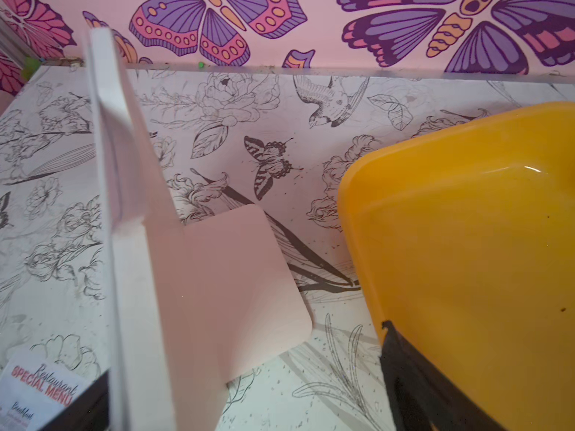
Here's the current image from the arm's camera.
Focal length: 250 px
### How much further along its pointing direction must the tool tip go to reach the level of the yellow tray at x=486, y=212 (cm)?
About 16.4 centimeters.

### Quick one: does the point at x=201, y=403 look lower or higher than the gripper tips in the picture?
Lower.

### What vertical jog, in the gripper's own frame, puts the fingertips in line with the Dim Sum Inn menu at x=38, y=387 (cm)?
Down by 18.3 centimeters.

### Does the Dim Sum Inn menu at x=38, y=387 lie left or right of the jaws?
Left.

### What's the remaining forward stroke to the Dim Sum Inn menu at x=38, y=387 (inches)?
About 3.4 inches.

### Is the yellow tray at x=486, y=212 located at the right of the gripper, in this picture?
Yes.

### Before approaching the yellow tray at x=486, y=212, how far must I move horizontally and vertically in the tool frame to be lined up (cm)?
Right by 22.0 centimeters, down by 3.1 centimeters.

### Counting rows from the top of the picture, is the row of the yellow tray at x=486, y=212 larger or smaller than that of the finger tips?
Smaller.

